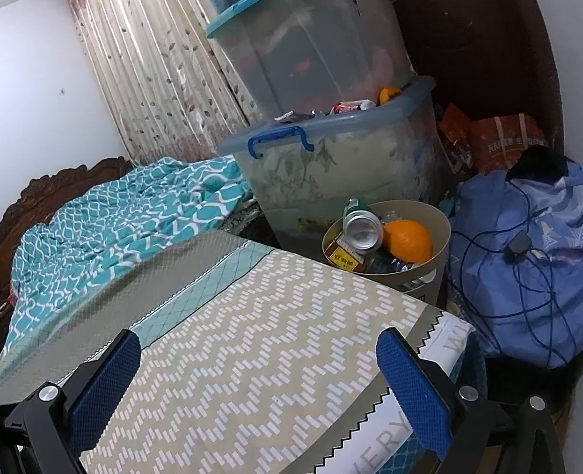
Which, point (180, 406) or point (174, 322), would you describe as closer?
point (180, 406)

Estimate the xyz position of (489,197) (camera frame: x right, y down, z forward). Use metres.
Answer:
(0.545, -0.114, 0.649)

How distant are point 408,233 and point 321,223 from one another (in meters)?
0.286

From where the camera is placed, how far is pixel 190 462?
0.188m

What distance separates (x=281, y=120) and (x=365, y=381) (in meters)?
0.491

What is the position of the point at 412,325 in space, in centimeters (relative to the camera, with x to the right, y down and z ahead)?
(12.2, 8.5, 25.9)

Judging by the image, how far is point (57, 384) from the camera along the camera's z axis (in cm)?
32.1

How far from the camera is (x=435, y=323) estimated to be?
250 millimetres

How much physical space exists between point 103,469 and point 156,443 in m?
0.079

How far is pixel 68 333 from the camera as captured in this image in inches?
18.53

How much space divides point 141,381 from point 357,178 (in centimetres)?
49.3

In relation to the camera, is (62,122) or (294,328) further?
(62,122)

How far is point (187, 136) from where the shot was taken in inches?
67.56

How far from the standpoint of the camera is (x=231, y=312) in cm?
37.1

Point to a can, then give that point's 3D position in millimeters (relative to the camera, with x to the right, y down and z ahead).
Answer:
(360, 230), at (100, -9, 408)

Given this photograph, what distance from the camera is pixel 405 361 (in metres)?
0.087

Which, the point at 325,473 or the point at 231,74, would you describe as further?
the point at 231,74

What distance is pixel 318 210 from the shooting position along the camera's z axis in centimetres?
63.9
